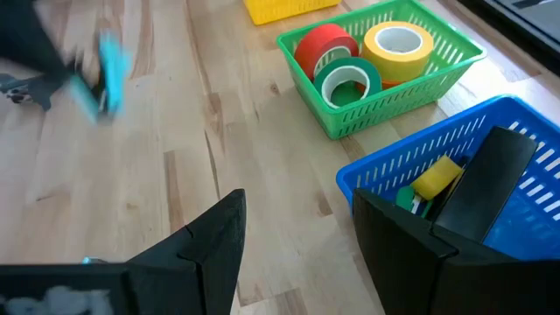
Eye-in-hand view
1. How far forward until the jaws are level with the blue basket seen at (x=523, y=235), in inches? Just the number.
2.9
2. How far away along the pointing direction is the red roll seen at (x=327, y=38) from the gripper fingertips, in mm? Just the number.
182
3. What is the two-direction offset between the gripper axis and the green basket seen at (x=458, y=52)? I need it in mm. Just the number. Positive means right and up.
152, 54
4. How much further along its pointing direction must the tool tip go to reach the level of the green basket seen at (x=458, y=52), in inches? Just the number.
7.0
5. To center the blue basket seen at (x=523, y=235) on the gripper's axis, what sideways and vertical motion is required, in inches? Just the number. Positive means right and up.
6.5, -2.7
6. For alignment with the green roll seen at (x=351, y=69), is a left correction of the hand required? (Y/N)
N.
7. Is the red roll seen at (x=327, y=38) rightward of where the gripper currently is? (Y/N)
Y.
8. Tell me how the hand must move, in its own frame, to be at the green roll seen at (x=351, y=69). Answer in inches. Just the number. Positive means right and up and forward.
2.2, 1.5, 6.9
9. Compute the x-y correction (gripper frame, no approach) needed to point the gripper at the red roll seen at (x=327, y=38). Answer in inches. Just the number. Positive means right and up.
1.3, 2.5
